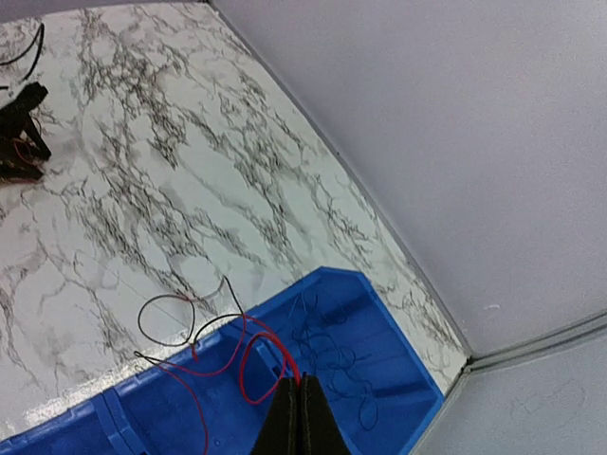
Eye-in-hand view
Relative to the camera, pixel x=129, y=292 sits at a depth of 35.0 cm.
Pixel x=550, y=312 lies at roughly 44.1 cm from the camera.
From the lens, pixel x=454, y=146 is about 49.4 cm away.
In camera coordinates, pixel x=272, y=279 has a depth of 45.1 cm.
In terms of distance to the camera, between pixel x=353, y=166 and pixel x=522, y=289 the larger belongs to pixel x=353, y=166.
The Euclidean distance from pixel x=522, y=289 to pixel x=35, y=239 measures 74.7 cm.
